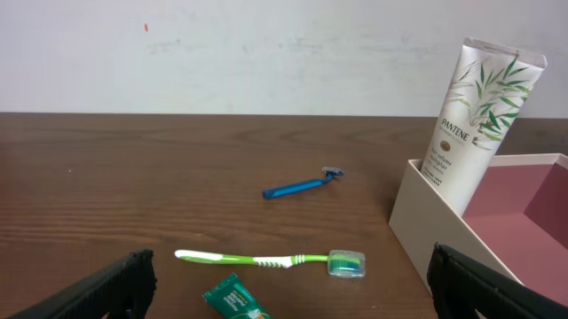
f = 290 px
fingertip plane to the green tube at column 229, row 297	100 mm.
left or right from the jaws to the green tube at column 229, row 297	Left.
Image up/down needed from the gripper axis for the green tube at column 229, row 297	Down.
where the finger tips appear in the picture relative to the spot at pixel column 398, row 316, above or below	Above.
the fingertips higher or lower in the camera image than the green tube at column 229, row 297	Higher.
